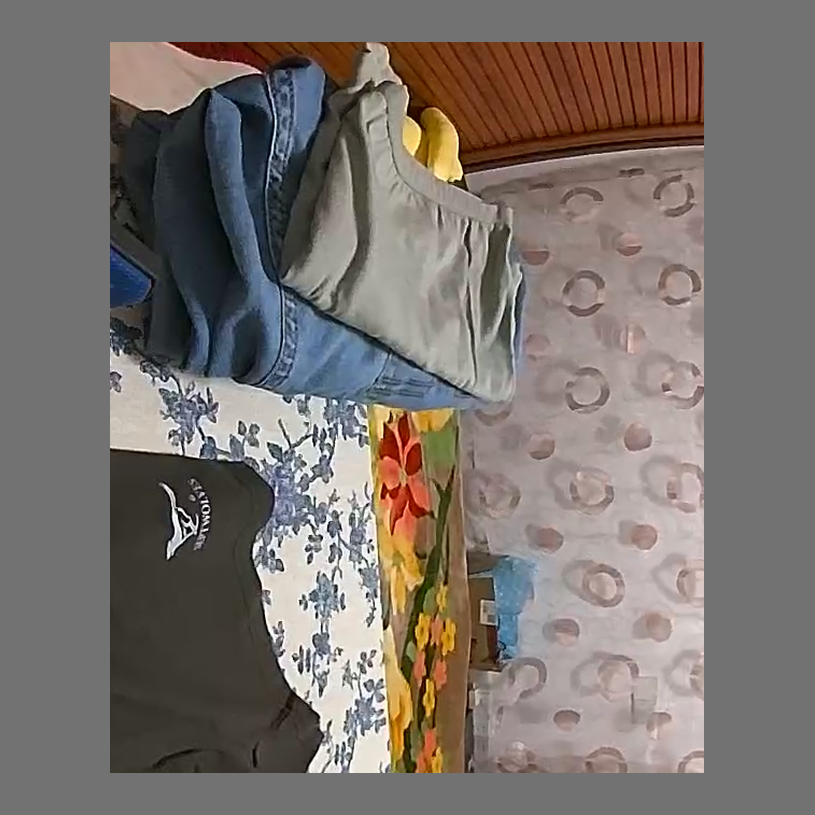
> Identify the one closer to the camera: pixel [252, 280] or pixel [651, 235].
pixel [252, 280]
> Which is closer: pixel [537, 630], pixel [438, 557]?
pixel [438, 557]
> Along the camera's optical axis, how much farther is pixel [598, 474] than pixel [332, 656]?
approximately 1.62m
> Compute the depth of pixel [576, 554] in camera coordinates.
approximately 2.04m
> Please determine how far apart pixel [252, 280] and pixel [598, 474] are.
approximately 1.90m
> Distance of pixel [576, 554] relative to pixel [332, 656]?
approximately 1.74m
